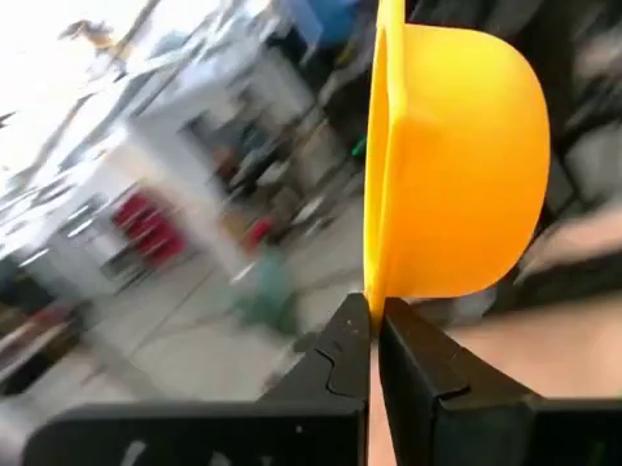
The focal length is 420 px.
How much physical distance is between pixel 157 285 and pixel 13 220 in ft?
4.966

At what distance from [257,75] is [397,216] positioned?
5366mm

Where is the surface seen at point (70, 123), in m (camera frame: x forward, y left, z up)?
(4.669, 2.567, 1.173)

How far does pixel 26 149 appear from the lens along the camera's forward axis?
4471mm

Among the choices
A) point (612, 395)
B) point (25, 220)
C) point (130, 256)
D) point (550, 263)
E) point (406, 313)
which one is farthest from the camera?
point (130, 256)

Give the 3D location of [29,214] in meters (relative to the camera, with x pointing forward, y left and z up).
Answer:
(4.489, 2.885, 0.191)

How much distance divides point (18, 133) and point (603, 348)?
525.0cm

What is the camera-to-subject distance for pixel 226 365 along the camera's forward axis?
3282mm

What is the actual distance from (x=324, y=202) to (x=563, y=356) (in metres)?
4.758

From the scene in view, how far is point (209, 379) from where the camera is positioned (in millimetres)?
3222

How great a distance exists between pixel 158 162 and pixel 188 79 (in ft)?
3.404

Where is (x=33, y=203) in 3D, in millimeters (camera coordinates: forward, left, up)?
(4545, 2881, 302)

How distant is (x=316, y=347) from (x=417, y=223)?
4.1 centimetres

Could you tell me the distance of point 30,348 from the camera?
2665 millimetres

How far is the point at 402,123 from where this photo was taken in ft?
0.273

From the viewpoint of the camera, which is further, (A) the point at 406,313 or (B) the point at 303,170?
(B) the point at 303,170

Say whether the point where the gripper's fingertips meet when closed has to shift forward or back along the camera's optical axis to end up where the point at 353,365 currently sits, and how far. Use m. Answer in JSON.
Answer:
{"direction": "back", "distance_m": 0.044}

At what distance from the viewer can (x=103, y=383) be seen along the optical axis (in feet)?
9.526

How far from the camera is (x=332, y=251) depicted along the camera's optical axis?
4.094 m

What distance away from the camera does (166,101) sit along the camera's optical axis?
5.003 m

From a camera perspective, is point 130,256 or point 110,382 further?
point 130,256

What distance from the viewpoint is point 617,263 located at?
476mm

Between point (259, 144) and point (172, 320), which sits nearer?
point (172, 320)

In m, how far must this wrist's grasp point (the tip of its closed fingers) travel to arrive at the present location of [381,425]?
0.493

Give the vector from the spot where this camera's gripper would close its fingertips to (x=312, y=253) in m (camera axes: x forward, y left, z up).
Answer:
(4.336, -0.011, -0.193)

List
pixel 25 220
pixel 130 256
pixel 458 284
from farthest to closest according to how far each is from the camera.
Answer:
1. pixel 130 256
2. pixel 25 220
3. pixel 458 284

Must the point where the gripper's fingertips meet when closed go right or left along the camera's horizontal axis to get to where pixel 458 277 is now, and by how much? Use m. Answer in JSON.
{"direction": "right", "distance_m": 0.020}
